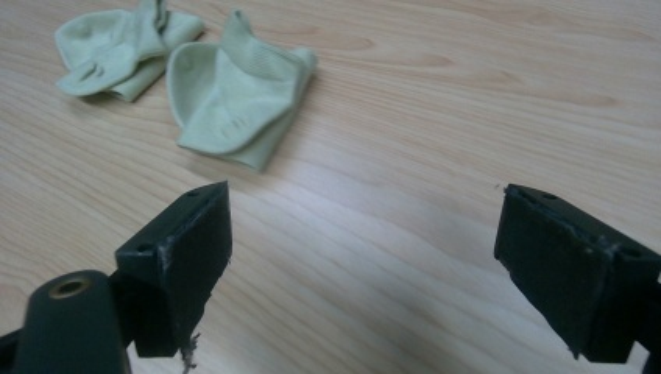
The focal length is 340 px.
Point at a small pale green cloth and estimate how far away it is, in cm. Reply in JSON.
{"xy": [237, 80], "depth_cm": 18.9}
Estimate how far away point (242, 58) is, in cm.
18.8
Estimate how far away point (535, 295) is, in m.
0.080
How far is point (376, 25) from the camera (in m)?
0.227
